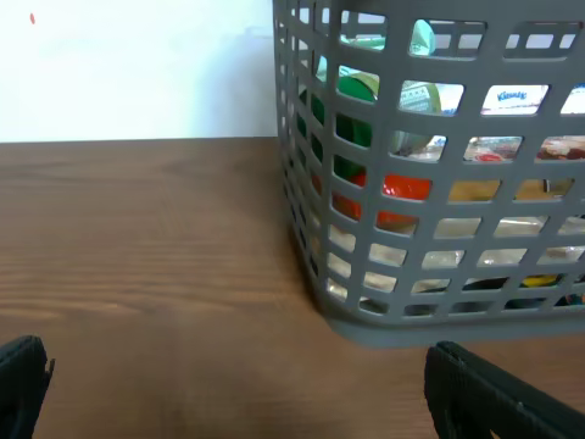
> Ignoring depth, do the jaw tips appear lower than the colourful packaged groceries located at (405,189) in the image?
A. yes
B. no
A.
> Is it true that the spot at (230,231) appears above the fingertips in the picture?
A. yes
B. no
A.
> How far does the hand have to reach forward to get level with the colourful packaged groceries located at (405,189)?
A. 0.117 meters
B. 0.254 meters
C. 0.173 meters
A.
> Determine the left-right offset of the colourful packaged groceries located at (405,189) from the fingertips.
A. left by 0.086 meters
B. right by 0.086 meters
B.
